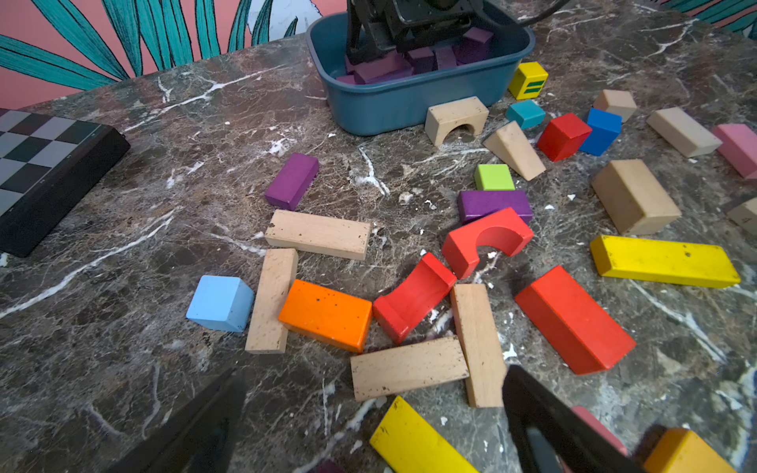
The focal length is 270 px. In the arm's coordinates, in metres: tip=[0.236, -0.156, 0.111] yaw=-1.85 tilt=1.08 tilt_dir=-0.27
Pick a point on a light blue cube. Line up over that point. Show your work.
Light blue cube: at (222, 301)
Where the gripper would land: (374, 399)
Offset right in the picture: about -0.105 m
Offset up in the picture: about 0.054 m
Picture right, in the arm's axes = (cos(yaw), sin(yaw)) = (cos(-1.85), sin(-1.85)) = (-0.276, -0.961)
Picture up, in the arm's axes = (-sin(yaw), cos(yaw)) = (0.961, -0.276)
Move = offset right * picture right + offset up * picture up = -0.105 * (-0.276, -0.961) + 0.054 * (0.961, -0.276) = (0.081, 0.086) m
New position = tip + move = (0.236, -0.156) + (0.081, 0.086) = (0.317, -0.070) m
Length of the move = sqrt(0.081^2 + 0.086^2) = 0.118 m
Lined up already (within 0.02 m)? 0.118 >= 0.02, so no
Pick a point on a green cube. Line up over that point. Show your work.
Green cube: at (493, 176)
Where the gripper would land: (374, 399)
Offset right in the picture: about 0.116 m
Offset up in the picture: about 0.173 m
Picture right, in the arm's axes = (cos(yaw), sin(yaw)) = (cos(-1.85), sin(-1.85)) = (-0.276, -0.961)
Picture up, in the arm's axes = (-sin(yaw), cos(yaw)) = (0.961, -0.276)
Move = offset right * picture right + offset up * picture up = 0.116 * (-0.276, -0.961) + 0.173 * (0.961, -0.276) = (0.134, -0.159) m
New position = tip + move = (0.236, -0.156) + (0.134, -0.159) = (0.370, -0.315) m
Length of the move = sqrt(0.134^2 + (-0.159)^2) = 0.208 m
Lined up already (within 0.02 m)? 0.208 >= 0.02, so no
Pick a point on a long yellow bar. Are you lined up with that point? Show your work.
Long yellow bar: at (634, 258)
Where the gripper would land: (374, 399)
Offset right in the picture: about 0.207 m
Offset up in the picture: about 0.087 m
Picture right, in the arm's axes = (cos(yaw), sin(yaw)) = (cos(-1.85), sin(-1.85)) = (-0.276, -0.961)
Picture up, in the arm's axes = (-sin(yaw), cos(yaw)) = (0.961, -0.276)
Move = offset right * picture right + offset up * picture up = 0.207 * (-0.276, -0.961) + 0.087 * (0.961, -0.276) = (0.026, -0.223) m
New position = tip + move = (0.236, -0.156) + (0.026, -0.223) = (0.262, -0.379) m
Length of the move = sqrt(0.026^2 + (-0.223)^2) = 0.225 m
Lined up (within 0.02 m)? 0.225 >= 0.02, so no
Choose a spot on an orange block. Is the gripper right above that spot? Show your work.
Orange block: at (324, 314)
Where the gripper would land: (374, 399)
Offset right in the picture: about -0.034 m
Offset up in the picture: about 0.044 m
Picture right, in the arm's axes = (cos(yaw), sin(yaw)) = (cos(-1.85), sin(-1.85)) = (-0.276, -0.961)
Picture up, in the arm's axes = (-sin(yaw), cos(yaw)) = (0.961, -0.276)
Move = offset right * picture right + offset up * picture up = -0.034 * (-0.276, -0.961) + 0.044 * (0.961, -0.276) = (0.052, 0.021) m
New position = tip + move = (0.236, -0.156) + (0.052, 0.021) = (0.288, -0.135) m
Length of the move = sqrt(0.052^2 + 0.021^2) = 0.056 m
Lined up (within 0.02 m)? 0.056 >= 0.02, so no
